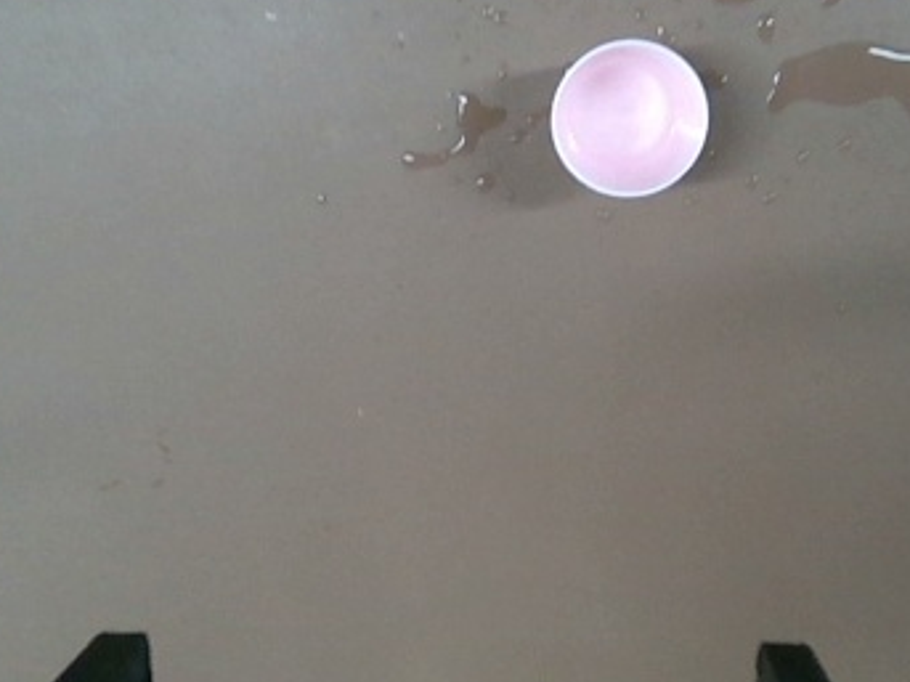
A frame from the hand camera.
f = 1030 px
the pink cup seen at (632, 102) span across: 0.085 m
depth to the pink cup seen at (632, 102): 0.562 m
